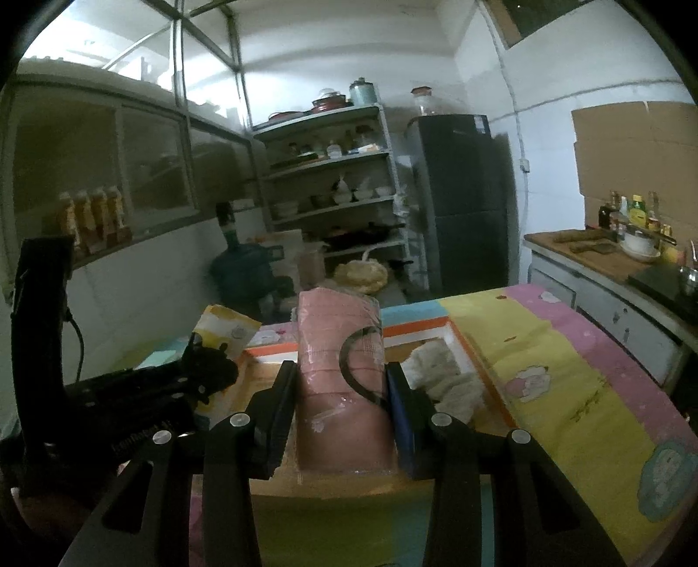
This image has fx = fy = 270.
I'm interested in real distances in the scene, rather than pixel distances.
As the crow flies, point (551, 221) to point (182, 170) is 2.16 meters.
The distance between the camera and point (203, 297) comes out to 0.98 meters.
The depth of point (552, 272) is 0.82 meters.
